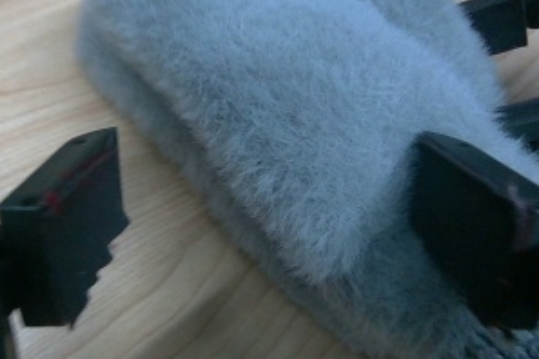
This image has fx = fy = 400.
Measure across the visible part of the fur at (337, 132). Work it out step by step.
True span ≈ 9.9 cm
Edge pixels: (227, 233), (465, 18)
Span in pixels = sqrt((465 - 227)^2 + (233 - 18)^2) = 321 px
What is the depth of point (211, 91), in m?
0.10
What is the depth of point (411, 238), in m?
0.09
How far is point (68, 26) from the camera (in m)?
0.17
